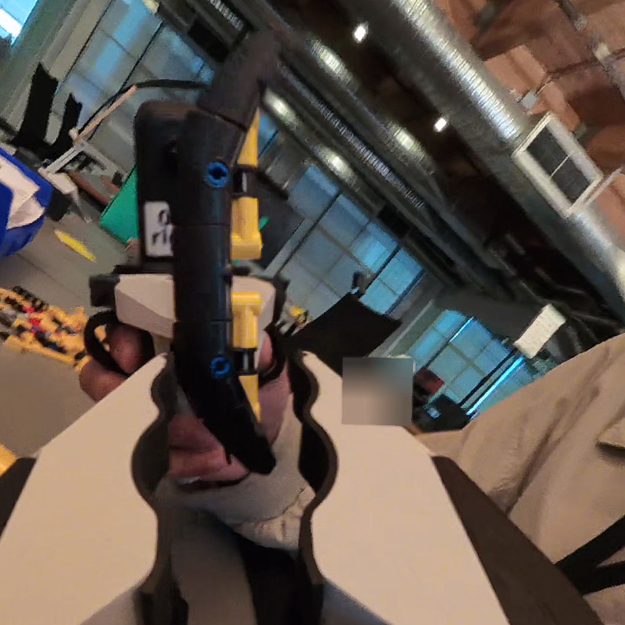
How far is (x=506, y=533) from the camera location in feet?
0.259

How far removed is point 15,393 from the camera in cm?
34.1

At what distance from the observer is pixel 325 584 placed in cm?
6.5

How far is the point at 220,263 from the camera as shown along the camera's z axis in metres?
0.129

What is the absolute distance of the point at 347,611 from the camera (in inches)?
2.47

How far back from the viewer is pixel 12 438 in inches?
11.52

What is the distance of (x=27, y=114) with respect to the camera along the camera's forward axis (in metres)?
2.812

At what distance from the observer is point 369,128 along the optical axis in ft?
18.277
